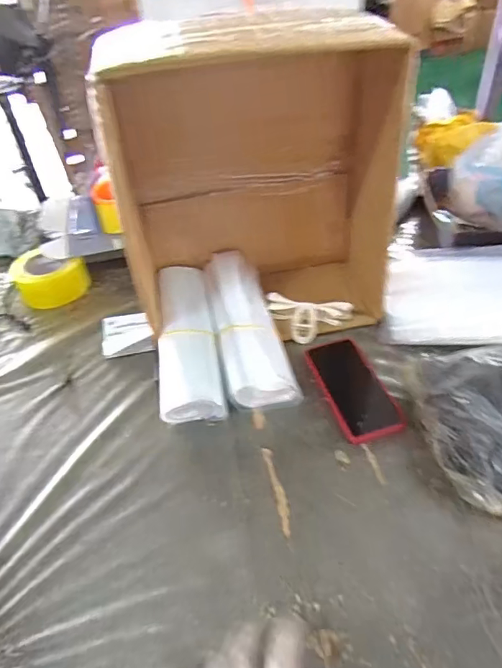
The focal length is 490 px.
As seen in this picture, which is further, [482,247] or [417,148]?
[417,148]

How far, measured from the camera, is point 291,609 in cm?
46.6

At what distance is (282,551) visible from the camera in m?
0.508

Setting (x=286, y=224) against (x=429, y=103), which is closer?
(x=286, y=224)

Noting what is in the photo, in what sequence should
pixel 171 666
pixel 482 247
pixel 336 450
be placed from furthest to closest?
pixel 482 247 > pixel 336 450 > pixel 171 666

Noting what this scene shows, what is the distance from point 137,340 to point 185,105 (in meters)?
0.342

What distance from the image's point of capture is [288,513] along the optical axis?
21.23 inches

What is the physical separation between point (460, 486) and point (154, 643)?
1.125 ft

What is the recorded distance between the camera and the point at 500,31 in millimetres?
2288

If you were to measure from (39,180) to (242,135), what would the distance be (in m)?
0.932

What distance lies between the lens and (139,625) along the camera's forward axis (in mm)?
465

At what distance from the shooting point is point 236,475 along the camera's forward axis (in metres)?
0.579

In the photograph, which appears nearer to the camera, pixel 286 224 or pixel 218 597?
pixel 218 597

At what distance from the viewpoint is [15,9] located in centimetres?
102.9

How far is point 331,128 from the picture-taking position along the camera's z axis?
0.703 meters

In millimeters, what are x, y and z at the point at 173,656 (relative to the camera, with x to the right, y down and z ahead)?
(-70, 292, 443)

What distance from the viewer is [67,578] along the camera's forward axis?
0.502 metres

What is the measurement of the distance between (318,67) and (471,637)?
2.219ft

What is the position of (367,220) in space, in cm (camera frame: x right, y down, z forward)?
(17.0, -16.6, 71.5)

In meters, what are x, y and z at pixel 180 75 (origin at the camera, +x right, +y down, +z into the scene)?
(-0.092, -0.335, 0.631)

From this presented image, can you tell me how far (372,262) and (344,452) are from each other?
293mm

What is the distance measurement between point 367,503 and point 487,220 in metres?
0.588

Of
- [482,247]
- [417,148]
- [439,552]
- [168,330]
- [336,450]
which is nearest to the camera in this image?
[439,552]
